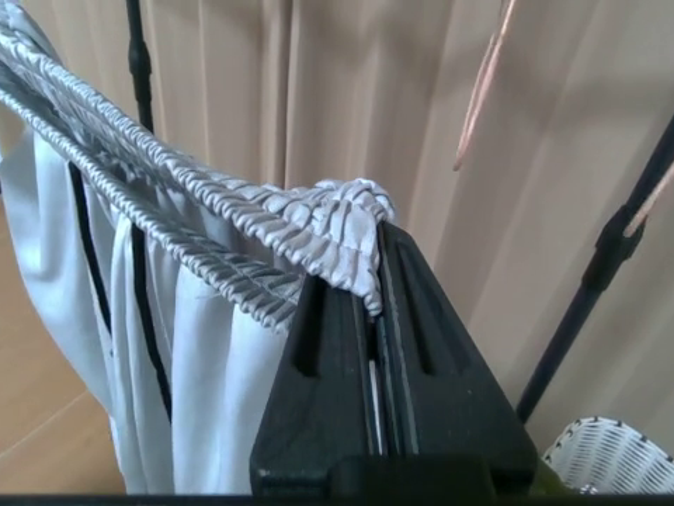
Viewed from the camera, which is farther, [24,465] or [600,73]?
[24,465]

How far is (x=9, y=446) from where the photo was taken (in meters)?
0.998

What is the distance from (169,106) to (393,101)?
0.542m

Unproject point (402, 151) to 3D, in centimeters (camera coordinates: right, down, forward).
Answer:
(11.5, -17.8, 80.4)

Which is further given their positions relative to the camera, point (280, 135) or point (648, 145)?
point (280, 135)

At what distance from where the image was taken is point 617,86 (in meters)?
0.633

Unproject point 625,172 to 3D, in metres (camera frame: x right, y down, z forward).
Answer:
(0.432, -0.121, 0.682)

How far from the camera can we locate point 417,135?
2.590ft

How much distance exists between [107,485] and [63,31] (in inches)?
39.69

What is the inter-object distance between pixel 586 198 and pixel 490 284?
0.242m

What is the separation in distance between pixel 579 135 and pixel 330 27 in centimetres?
42.8

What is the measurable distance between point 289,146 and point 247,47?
0.196 m

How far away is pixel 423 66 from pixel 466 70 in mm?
67

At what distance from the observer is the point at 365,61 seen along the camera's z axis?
2.486ft

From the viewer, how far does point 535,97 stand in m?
0.684

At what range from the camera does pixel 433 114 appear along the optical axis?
2.521 feet

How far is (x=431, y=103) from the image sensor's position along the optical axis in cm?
75.8

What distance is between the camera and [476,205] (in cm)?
82.3

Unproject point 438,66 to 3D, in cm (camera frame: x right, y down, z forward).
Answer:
(16.1, -29.3, 72.0)

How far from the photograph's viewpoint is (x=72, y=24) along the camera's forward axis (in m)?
0.986

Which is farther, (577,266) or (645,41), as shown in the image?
(577,266)
